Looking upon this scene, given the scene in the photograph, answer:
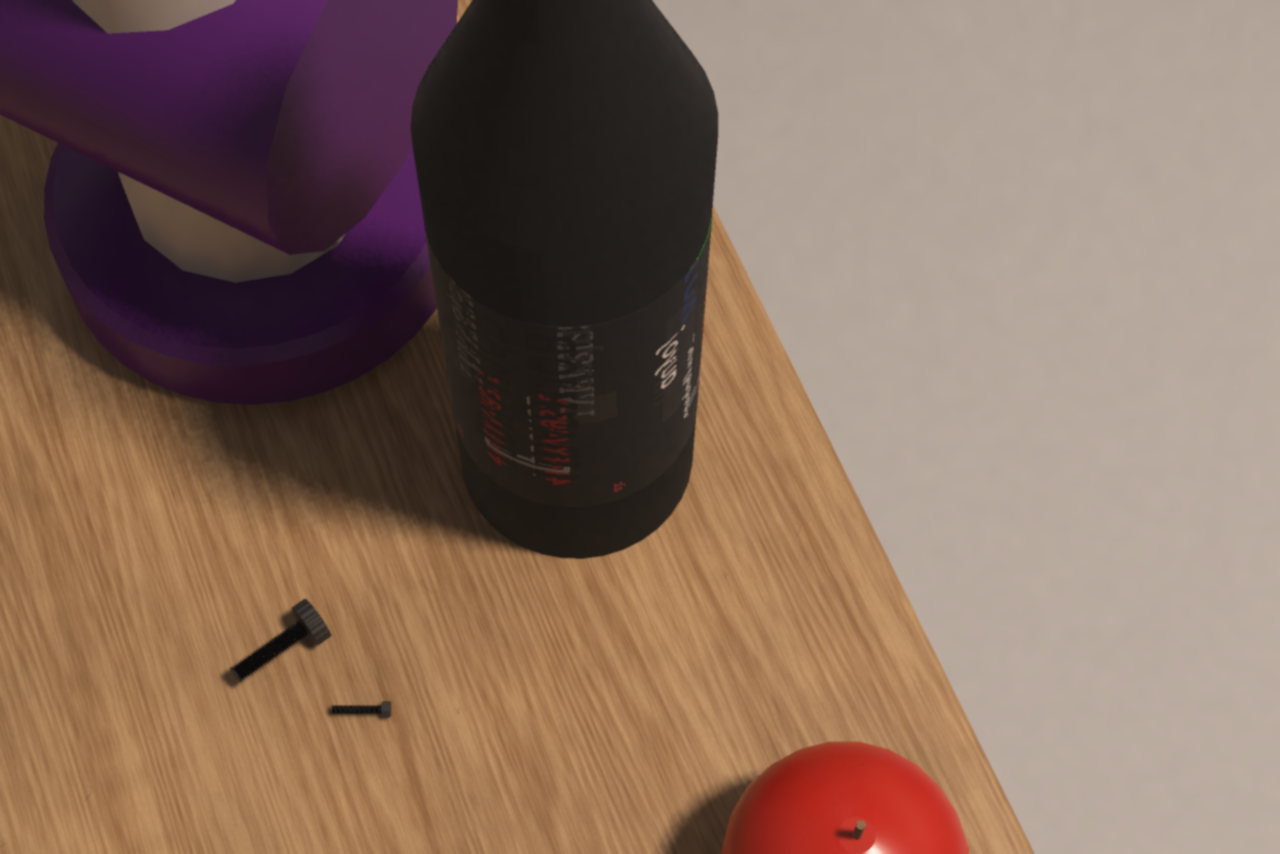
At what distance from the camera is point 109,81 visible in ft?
1.837

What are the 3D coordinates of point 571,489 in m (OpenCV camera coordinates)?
(-0.020, 0.019, 0.609)

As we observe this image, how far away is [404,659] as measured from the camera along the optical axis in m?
0.640

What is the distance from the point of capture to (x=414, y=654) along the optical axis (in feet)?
2.101

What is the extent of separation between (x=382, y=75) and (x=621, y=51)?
0.499ft

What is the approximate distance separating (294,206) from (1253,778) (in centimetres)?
112.3

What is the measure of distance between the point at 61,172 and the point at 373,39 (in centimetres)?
15.5

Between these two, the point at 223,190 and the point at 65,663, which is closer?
the point at 223,190

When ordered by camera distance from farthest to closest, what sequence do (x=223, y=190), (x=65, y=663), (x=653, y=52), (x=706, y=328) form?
1. (x=706, y=328)
2. (x=65, y=663)
3. (x=223, y=190)
4. (x=653, y=52)

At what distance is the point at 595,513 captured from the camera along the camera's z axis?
24.63 inches

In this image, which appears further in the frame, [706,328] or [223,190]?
[706,328]

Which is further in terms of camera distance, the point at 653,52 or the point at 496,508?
the point at 496,508

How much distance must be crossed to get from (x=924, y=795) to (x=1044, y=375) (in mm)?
1128

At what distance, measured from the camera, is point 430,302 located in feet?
2.242

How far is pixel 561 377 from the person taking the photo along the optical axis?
546mm

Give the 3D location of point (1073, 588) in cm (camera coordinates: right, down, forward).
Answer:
(33.1, 12.3, 157.2)

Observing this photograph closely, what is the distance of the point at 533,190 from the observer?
0.479 m

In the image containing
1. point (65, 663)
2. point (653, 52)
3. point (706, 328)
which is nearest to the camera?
point (653, 52)

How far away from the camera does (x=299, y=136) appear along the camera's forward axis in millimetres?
561

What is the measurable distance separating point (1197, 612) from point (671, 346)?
43.43 inches

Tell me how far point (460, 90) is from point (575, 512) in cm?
18.2

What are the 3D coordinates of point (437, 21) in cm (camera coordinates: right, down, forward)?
(-6.0, -12.1, 61.4)

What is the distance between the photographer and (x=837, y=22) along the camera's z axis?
5.943 feet
